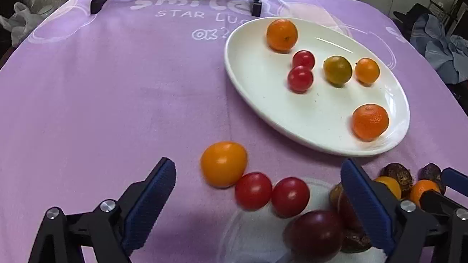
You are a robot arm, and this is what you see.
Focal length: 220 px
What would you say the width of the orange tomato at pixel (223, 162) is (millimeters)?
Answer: 38 millimeters
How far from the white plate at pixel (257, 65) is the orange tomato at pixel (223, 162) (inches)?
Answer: 6 inches
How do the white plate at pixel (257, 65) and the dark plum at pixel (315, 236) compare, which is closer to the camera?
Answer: the dark plum
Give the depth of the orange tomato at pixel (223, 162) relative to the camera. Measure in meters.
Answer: 0.16 meters
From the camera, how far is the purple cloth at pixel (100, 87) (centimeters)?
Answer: 21 centimeters
